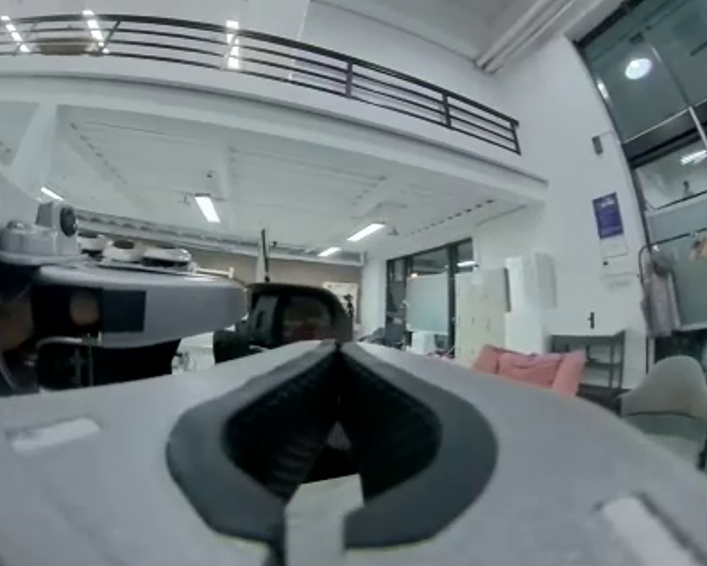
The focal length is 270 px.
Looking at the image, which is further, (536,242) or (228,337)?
(536,242)

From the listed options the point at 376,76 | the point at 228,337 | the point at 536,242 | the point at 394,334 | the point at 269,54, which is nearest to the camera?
the point at 228,337

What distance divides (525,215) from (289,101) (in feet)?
11.47

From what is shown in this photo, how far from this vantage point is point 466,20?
306.2cm

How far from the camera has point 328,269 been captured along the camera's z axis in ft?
24.21

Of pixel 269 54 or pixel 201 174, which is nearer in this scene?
pixel 269 54

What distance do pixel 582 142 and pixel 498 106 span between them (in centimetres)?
150.8

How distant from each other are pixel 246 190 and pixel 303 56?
204.9cm

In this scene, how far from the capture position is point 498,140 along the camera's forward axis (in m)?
3.28

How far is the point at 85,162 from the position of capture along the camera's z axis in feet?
8.46

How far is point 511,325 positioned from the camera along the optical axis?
131.31 inches

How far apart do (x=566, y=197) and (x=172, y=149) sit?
4.92m

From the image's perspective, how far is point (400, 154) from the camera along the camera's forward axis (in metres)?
2.36

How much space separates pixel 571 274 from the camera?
9.585 ft

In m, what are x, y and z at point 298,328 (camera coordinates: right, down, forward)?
(-0.139, 0.118, 0.694)

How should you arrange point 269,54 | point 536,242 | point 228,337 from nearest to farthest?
point 228,337 < point 269,54 < point 536,242

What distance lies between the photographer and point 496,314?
11.808 feet

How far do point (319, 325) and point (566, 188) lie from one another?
12.337 ft

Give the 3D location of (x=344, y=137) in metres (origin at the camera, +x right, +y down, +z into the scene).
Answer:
(-0.068, -1.282, 2.151)

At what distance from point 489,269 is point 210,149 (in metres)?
3.98

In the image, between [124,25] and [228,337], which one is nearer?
[228,337]

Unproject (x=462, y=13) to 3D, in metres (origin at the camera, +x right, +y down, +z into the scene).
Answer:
(2.052, -4.465, 3.026)

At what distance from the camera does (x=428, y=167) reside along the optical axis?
2.48 meters
